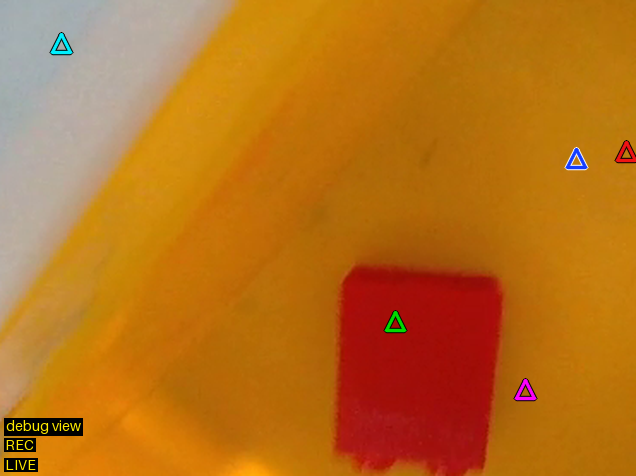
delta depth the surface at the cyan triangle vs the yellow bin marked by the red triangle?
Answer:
2.2 centimeters
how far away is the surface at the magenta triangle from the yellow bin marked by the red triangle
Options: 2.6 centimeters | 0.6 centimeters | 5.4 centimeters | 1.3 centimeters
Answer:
5.4 centimeters
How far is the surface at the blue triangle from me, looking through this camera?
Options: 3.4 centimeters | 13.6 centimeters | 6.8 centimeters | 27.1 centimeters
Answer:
13.6 centimeters
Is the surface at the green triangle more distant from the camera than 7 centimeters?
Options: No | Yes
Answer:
Yes
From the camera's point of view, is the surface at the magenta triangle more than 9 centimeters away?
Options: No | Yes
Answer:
Yes
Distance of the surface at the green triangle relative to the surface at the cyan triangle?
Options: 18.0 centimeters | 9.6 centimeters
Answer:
9.6 centimeters
